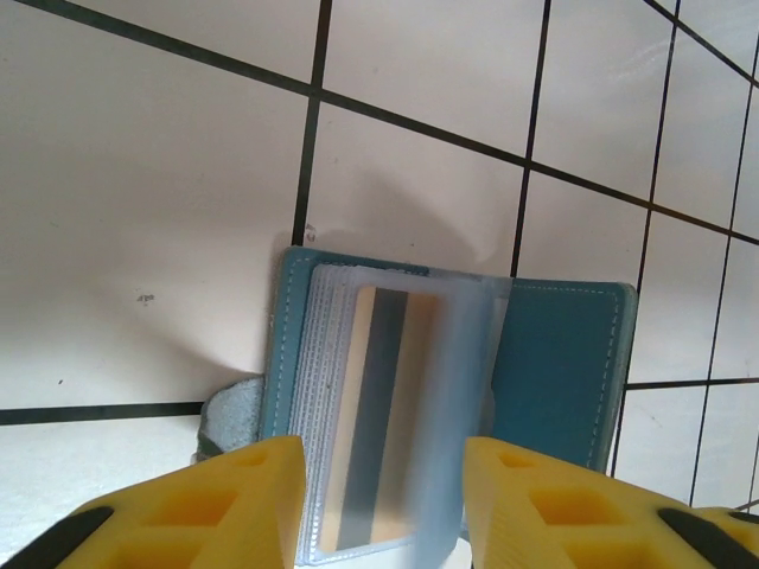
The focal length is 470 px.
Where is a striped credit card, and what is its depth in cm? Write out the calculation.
Pixel: (377, 414)
Endpoints: (338, 417), (415, 427)
Size in the image = √((415 - 338)² + (427 - 417)²) = 78 px
Actual size ≈ 2.1 cm
Distance from the camera = focal length · actual size / size in the image = 470 · 2.1 / 78 = 12.7 cm
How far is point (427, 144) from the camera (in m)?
0.172
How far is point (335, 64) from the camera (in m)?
0.150
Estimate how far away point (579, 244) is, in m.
0.223
